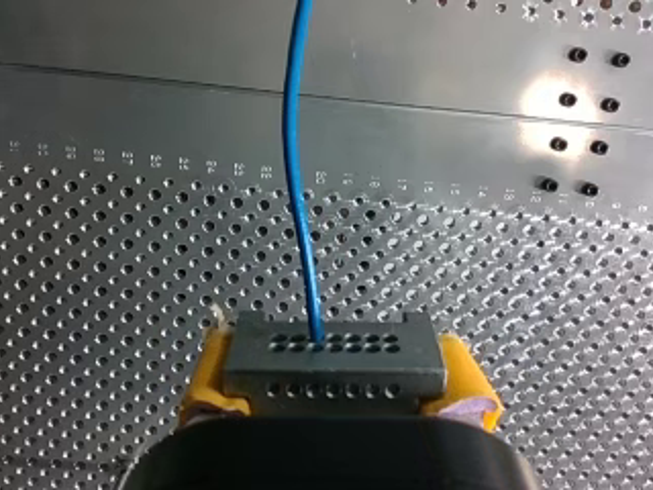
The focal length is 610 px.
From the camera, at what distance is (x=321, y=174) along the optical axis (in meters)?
0.448

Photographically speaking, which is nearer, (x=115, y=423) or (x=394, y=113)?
(x=394, y=113)

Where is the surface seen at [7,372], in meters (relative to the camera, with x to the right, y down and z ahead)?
(-0.256, 0.102, 0.492)

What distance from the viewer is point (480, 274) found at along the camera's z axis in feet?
1.545

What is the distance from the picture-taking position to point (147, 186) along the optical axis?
45.0cm

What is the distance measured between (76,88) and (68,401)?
0.814 feet

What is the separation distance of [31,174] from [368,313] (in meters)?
0.269

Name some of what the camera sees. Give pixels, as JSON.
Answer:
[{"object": "grey connector", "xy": [331, 348]}]

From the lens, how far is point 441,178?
0.449 m

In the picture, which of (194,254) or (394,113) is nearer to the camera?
(394,113)

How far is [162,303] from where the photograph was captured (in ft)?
1.562

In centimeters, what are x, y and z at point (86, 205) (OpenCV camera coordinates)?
(-17.6, -2.9, 45.3)

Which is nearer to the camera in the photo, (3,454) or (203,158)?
(203,158)

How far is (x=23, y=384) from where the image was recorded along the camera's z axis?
495 millimetres

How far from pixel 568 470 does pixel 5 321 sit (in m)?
0.478

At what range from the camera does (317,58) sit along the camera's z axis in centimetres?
42.5

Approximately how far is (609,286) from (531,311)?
0.200ft

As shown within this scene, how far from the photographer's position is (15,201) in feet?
1.483
